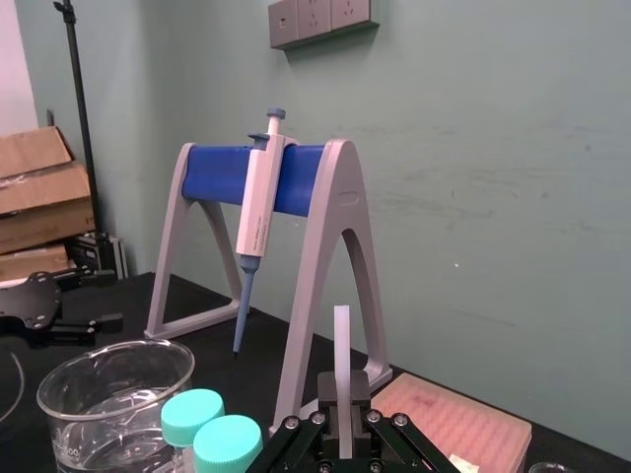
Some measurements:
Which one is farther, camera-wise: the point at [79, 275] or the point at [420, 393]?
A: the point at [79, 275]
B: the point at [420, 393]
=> A
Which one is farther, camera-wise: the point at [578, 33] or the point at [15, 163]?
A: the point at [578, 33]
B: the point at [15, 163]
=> B
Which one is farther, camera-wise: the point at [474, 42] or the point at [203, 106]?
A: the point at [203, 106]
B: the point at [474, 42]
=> A
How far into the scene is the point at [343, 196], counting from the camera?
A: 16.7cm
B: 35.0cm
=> B
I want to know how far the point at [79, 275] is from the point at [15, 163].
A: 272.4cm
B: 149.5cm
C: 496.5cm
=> B
